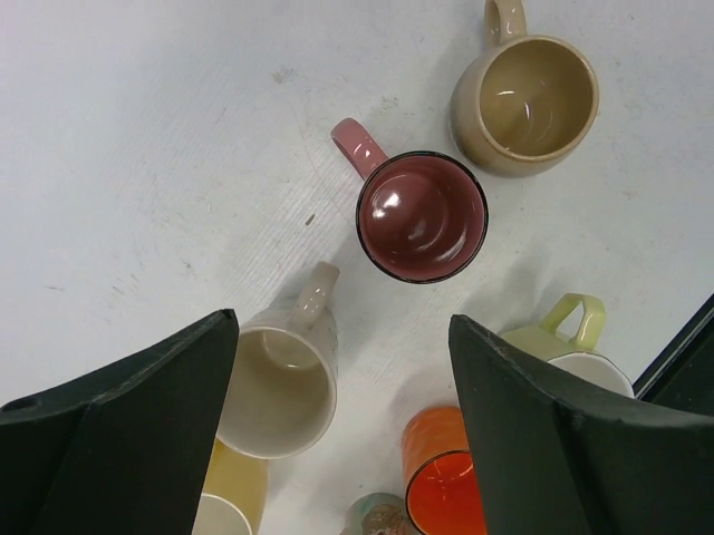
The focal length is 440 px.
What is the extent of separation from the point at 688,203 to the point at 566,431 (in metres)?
0.430

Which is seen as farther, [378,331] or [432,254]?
[378,331]

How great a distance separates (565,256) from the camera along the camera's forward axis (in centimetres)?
40.0

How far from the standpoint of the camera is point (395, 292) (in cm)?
40.9

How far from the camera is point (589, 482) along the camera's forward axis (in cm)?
6.0

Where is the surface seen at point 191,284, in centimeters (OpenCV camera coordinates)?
(-15.4, 1.2, 41.2)

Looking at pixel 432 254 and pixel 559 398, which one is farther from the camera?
pixel 432 254

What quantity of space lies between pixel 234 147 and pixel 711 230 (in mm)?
437

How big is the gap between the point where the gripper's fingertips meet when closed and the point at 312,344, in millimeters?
134

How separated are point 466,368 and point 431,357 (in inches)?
11.80

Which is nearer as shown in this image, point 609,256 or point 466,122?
point 466,122

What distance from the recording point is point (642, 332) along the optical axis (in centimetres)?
40.9

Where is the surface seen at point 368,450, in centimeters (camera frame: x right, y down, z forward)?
(1.4, 17.7, 43.4)

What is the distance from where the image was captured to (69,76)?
1.263 ft

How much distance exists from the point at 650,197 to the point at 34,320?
58.9cm

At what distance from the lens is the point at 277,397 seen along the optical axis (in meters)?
0.363

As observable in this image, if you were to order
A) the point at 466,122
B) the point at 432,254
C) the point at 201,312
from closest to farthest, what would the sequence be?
the point at 466,122, the point at 432,254, the point at 201,312

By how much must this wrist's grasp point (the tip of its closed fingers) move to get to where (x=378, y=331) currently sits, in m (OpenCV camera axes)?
(0.028, 0.039, 0.265)

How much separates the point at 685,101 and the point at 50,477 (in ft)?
1.610

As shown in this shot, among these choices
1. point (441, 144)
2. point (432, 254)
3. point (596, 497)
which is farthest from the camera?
point (441, 144)

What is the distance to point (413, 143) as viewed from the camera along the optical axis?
1.273ft

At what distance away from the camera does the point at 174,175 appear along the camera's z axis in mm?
396

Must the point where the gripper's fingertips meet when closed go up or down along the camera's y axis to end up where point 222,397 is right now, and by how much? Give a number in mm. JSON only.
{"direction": "down", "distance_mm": 23}

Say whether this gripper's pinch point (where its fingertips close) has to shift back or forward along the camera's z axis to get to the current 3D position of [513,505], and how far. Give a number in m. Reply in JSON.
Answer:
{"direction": "back", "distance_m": 0.061}

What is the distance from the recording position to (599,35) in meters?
0.371

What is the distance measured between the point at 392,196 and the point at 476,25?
162mm

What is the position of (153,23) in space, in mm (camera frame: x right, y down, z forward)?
(-175, -216, 377)
